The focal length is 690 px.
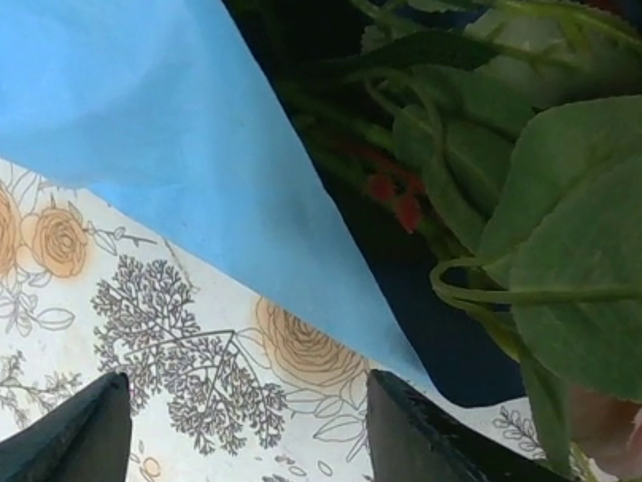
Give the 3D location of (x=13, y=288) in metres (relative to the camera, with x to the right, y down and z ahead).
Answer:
(-0.123, 0.019, 0.262)

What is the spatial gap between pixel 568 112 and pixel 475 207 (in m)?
0.029

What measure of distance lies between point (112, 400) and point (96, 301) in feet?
0.418

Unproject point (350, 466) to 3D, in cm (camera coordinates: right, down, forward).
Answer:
(0.9, 6.9, 20.7)

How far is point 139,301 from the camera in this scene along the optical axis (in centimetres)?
23.5

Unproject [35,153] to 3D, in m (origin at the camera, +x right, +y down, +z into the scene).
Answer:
(-0.073, -0.022, 0.171)

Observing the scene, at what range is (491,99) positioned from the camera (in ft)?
0.493

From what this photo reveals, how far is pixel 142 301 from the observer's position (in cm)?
23.4

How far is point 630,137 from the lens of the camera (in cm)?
11.4

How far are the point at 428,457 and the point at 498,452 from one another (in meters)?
0.010

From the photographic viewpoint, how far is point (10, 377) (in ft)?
0.887

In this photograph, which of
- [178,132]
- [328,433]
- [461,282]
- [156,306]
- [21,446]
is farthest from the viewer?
[156,306]

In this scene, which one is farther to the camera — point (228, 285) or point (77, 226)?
point (77, 226)

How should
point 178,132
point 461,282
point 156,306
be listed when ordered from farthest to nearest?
point 156,306
point 178,132
point 461,282

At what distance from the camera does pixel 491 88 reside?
5.97 inches

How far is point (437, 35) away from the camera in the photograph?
0.149 metres

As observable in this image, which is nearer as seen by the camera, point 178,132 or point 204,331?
point 178,132

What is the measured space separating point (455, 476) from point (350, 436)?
0.401 feet

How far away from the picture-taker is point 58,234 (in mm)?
247

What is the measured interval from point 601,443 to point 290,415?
0.115 meters

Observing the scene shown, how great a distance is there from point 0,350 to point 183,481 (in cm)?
9.9

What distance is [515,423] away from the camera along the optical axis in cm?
18.5

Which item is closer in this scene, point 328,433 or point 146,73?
point 146,73
